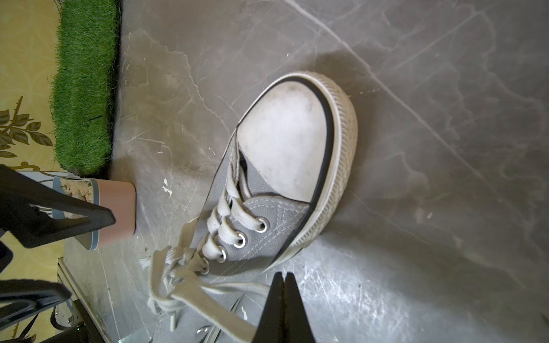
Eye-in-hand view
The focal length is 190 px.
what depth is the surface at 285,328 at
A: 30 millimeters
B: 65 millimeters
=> B: 65 millimeters
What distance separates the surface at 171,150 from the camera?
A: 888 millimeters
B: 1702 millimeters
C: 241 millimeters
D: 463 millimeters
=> C: 241 millimeters
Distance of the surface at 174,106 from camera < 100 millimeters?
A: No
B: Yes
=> A: No
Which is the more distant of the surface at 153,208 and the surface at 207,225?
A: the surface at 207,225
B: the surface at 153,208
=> B: the surface at 153,208
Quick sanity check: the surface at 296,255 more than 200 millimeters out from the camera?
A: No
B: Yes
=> A: No
